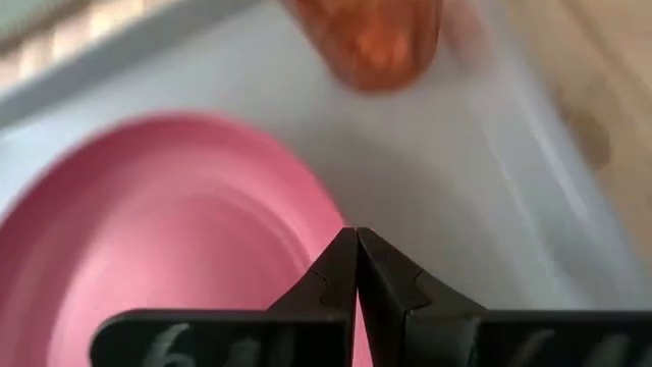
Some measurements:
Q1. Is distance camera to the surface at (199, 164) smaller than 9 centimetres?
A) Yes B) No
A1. B)

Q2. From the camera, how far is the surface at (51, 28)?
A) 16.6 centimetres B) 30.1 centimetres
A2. B)

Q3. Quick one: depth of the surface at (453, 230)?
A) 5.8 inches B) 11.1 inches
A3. A)

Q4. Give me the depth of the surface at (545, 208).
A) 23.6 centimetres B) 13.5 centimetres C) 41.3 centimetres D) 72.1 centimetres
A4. B)

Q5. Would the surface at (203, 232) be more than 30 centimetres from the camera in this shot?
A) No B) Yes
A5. A)

